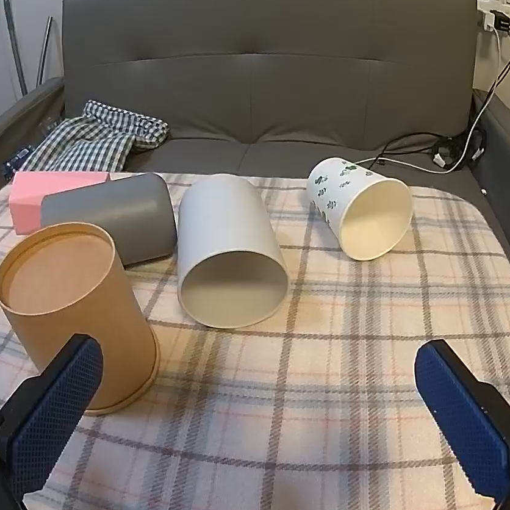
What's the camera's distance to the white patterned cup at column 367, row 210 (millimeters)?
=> Around 305mm.
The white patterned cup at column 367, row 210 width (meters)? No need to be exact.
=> Around 0.06m.
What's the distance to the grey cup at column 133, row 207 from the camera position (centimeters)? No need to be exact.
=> Around 27cm.
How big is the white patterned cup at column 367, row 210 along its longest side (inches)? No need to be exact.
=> Around 4in.
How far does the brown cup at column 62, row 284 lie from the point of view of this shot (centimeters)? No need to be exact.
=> Around 18cm.
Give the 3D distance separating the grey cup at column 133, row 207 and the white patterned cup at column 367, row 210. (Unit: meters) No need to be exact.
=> Around 0.19m.
